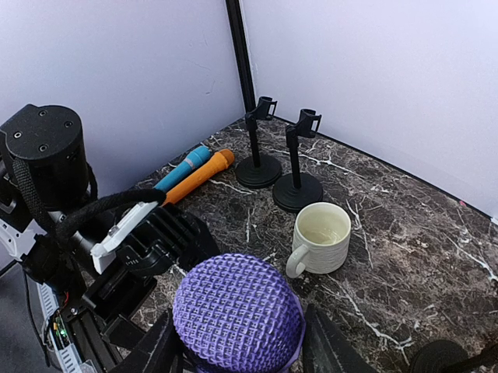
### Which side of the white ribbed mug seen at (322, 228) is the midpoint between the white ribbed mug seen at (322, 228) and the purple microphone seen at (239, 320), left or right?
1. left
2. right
1. left

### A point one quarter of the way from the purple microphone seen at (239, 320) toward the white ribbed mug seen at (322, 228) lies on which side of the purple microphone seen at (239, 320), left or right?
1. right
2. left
1. right

